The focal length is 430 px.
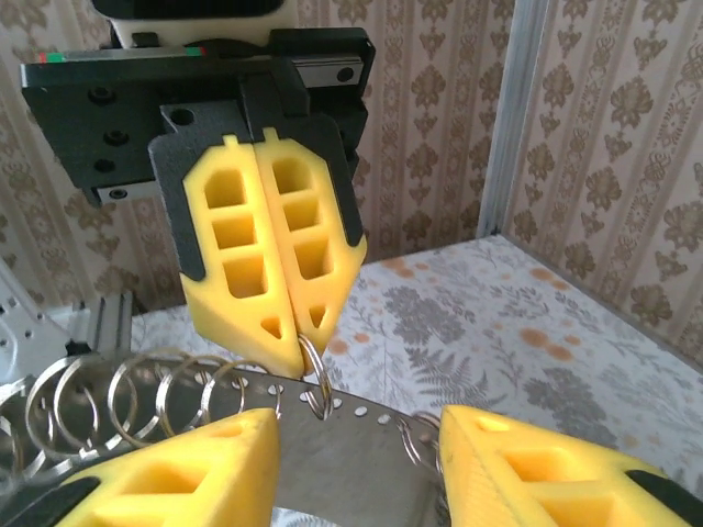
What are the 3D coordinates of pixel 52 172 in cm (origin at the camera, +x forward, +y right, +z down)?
(59.4, -42.4, -12.7)

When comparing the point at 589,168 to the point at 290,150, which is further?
the point at 589,168

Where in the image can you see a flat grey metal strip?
(352,467)

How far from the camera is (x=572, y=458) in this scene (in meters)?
0.068

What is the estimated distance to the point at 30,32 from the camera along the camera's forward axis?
1.628 feet

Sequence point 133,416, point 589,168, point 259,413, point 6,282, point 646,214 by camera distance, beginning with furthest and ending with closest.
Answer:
point 589,168 → point 646,214 → point 6,282 → point 133,416 → point 259,413

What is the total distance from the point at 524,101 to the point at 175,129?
827 millimetres

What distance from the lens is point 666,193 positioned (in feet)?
1.980

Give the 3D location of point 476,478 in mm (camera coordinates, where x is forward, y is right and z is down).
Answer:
(69, 20, 35)

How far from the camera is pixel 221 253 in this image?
4.28 inches

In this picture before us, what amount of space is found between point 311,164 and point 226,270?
3.8cm

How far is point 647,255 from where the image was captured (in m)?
0.647

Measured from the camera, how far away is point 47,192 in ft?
1.983

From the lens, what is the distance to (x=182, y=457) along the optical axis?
0.229ft

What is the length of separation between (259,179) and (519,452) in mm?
87

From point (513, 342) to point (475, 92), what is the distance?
461 mm

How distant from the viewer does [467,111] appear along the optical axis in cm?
80.3
